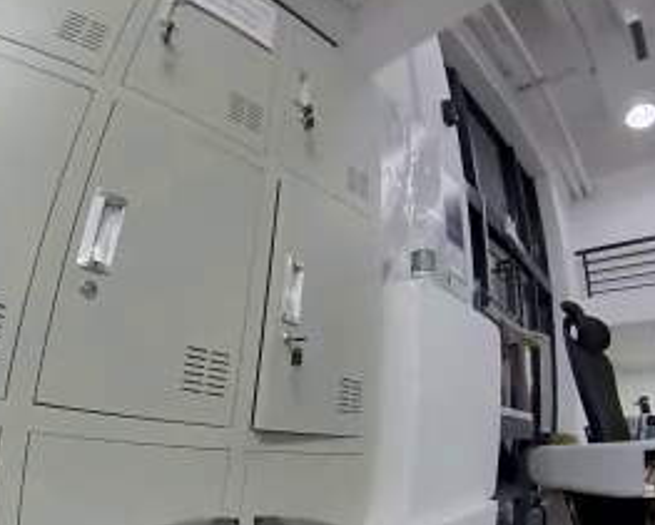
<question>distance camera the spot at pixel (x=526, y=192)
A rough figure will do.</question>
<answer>5.6 metres from the camera.</answer>
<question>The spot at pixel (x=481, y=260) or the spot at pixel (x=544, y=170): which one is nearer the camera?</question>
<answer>The spot at pixel (x=481, y=260) is in front.</answer>
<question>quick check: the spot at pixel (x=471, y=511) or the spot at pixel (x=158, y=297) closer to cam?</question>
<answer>It looks like the spot at pixel (x=158, y=297) is nearer.</answer>
